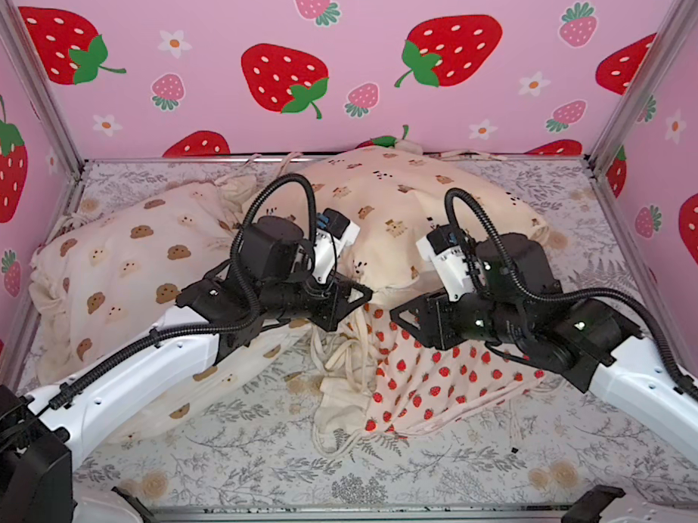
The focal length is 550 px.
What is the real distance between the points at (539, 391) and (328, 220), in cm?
49.2
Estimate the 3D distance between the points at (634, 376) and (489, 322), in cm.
16.2
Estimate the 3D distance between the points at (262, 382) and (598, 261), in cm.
68.9
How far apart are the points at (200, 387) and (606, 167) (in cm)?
101.3
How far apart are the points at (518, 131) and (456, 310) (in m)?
0.708
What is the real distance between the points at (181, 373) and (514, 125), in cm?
96.9
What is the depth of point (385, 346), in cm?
88.7
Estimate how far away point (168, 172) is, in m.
1.231
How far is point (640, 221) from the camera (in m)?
1.141
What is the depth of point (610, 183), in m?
1.261
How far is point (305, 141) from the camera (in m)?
1.251
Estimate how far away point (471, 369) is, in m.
0.889
